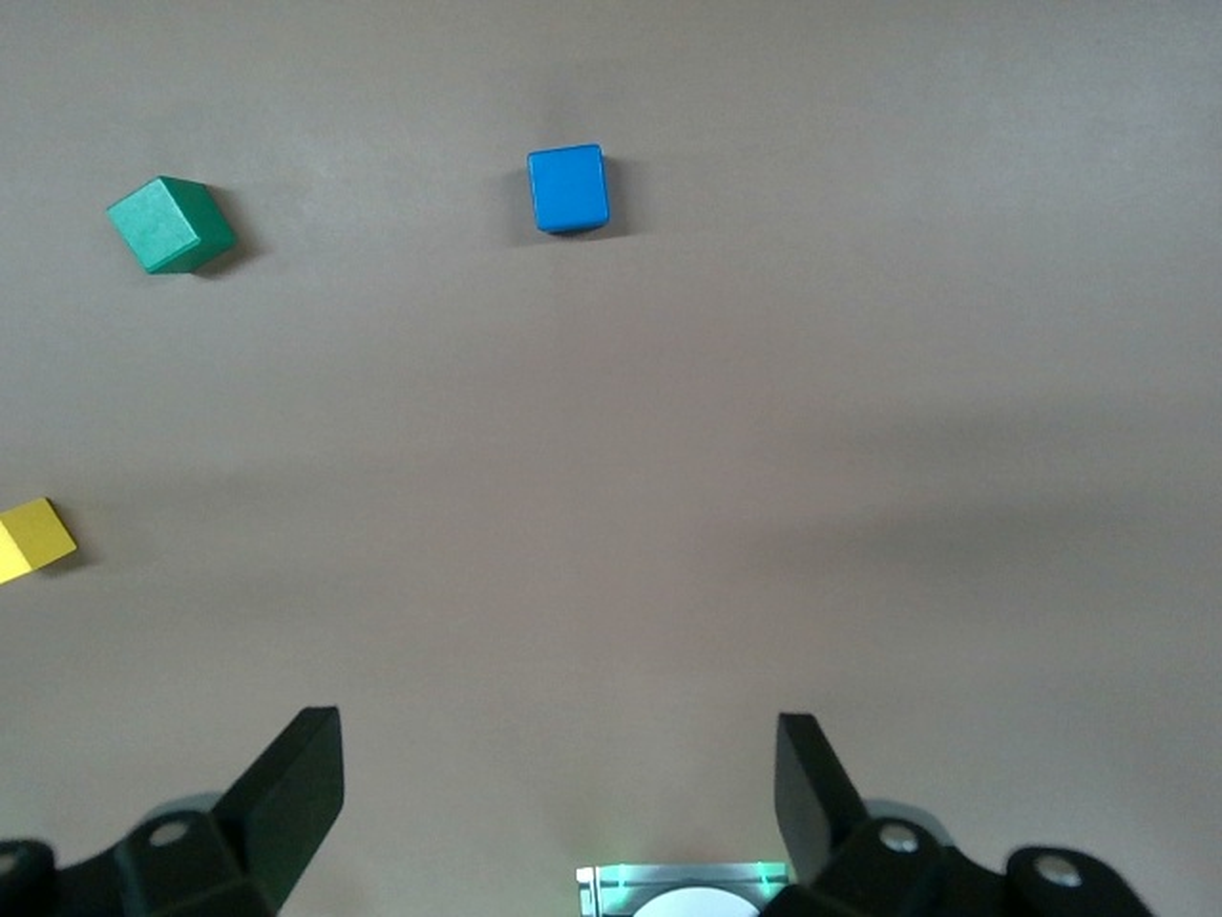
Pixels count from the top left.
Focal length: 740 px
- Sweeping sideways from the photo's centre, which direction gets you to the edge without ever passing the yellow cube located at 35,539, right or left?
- right
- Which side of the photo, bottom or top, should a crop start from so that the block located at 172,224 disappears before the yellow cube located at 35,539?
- top
